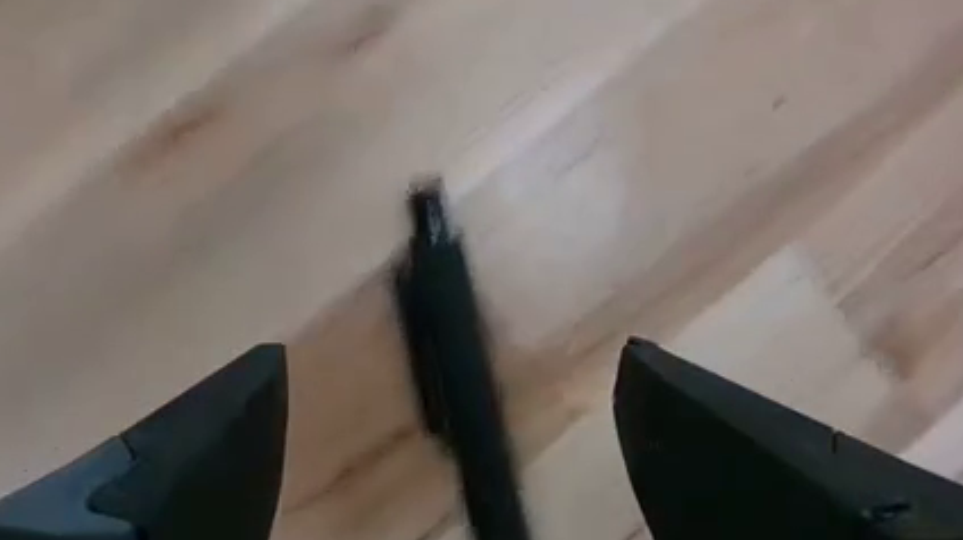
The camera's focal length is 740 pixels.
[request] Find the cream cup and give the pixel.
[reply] There isn't a cream cup in this view.
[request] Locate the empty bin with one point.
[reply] This photo doesn't show any empty bin.
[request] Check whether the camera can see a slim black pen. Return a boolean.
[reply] true
